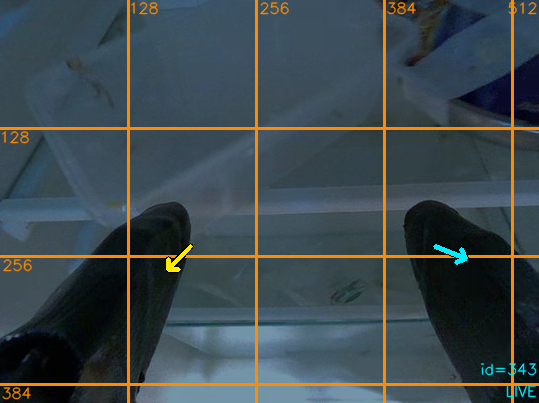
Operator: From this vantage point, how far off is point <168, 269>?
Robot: 8.3 centimeters.
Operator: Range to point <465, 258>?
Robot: 7.1 centimeters.
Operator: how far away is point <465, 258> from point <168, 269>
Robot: 6.6 centimeters.
